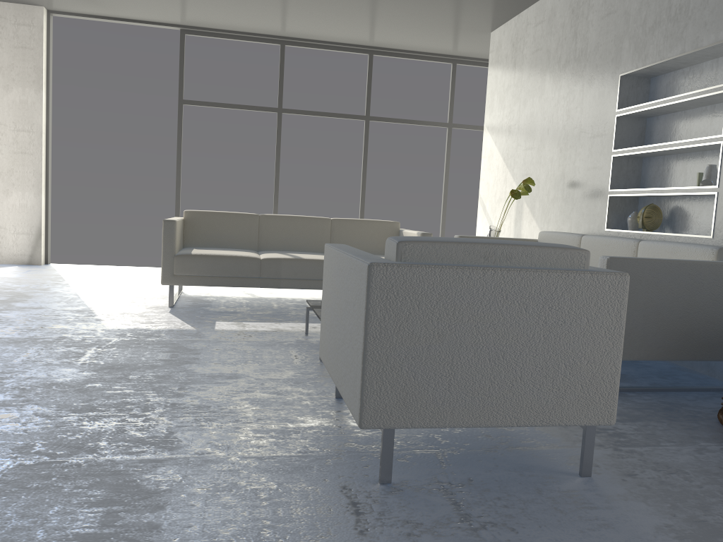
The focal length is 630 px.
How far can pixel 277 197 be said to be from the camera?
6.79 m

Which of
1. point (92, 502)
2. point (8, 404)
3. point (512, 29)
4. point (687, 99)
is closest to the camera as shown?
point (92, 502)

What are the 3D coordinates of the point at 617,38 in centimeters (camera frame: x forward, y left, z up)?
(400, -164, 149)

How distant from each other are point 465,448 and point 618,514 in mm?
508

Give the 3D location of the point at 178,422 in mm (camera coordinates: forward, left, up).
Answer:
(2050, 600, -496)

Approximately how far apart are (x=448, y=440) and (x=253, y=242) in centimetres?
316

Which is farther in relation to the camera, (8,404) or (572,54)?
(572,54)

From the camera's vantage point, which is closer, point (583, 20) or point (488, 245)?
point (488, 245)

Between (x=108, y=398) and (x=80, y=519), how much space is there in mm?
903

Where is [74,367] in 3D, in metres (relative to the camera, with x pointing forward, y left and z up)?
(2.63, 1.21, -0.41)

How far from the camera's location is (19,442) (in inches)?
71.2

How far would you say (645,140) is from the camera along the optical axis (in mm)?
4022

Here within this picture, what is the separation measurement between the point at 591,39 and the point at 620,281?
10.4ft

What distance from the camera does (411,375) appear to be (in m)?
1.64

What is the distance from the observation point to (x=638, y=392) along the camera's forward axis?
275 cm

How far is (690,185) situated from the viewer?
3612 millimetres

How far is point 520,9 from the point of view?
5316mm

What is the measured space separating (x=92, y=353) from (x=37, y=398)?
689 mm

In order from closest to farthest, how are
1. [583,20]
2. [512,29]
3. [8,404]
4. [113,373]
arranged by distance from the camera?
[8,404], [113,373], [583,20], [512,29]

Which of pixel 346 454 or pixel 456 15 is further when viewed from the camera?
pixel 456 15

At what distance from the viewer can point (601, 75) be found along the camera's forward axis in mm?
4165

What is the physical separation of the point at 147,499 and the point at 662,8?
3.68m

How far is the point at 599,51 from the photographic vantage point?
13.8 ft
